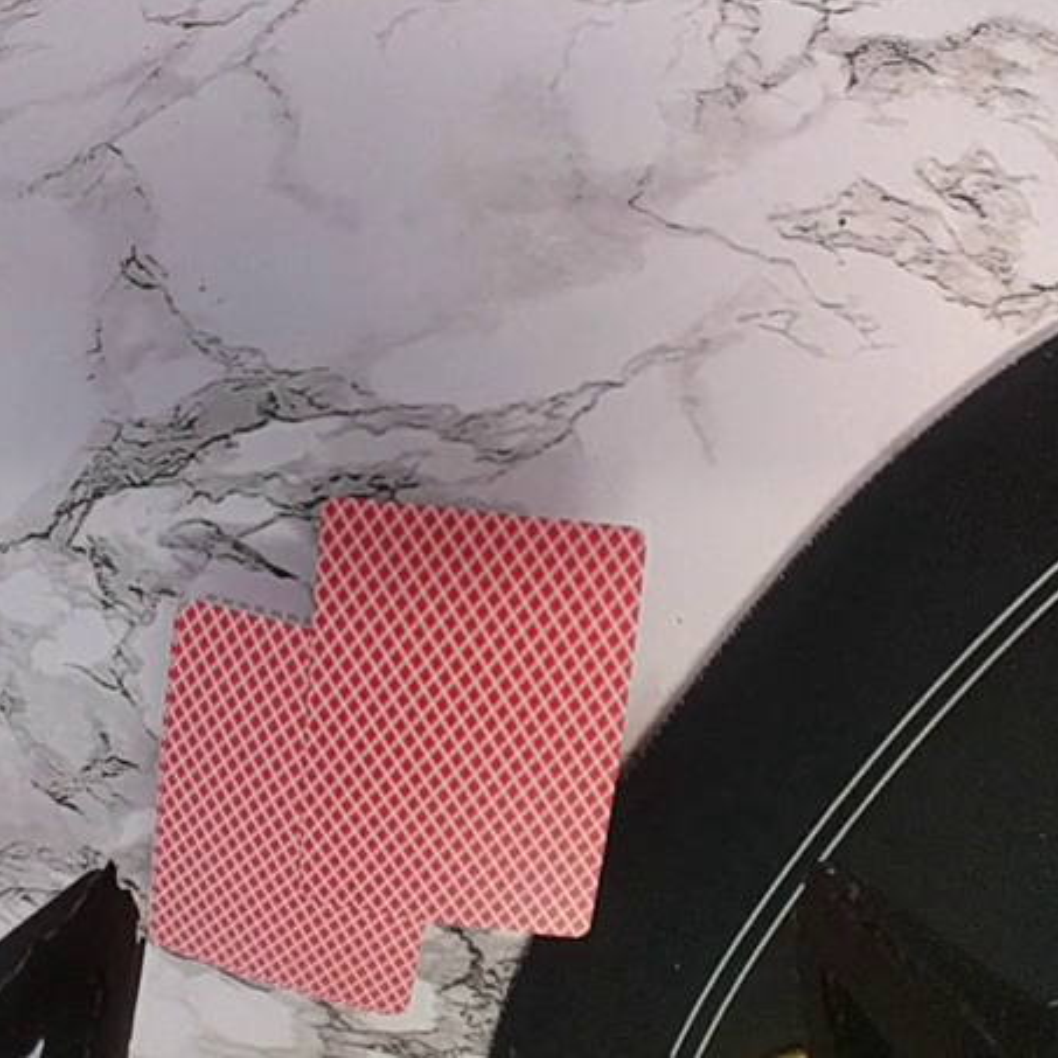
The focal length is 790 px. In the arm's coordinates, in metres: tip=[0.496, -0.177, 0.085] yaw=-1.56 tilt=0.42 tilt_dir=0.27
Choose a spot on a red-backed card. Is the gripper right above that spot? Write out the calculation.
Red-backed card: pixel (475, 636)
Going straight down, the gripper lands at: (497, 773)
Offset right in the image ~ -0.005 m
Offset up in the image ~ 0.028 m
Image right, in the arm's axes = (cos(yaw), sin(yaw)) = (cos(-1.56), sin(-1.56)) = (0.011, -1.000)
Image up, in the arm's axes = (-sin(yaw), cos(yaw)) = (1.000, 0.011)
Move = offset right * image right + offset up * image up = -0.005 * (0.011, -1.000) + 0.028 * (1.000, 0.011) = (0.028, 0.005) m
New position = tip + move = (0.496, -0.177) + (0.028, 0.005) = (0.524, -0.172) m
Length of the move = sqrt(0.028**2 + 0.005**2) = 0.028 m
Lined up (within 0.02 m)? 0.028 >= 0.02, so no
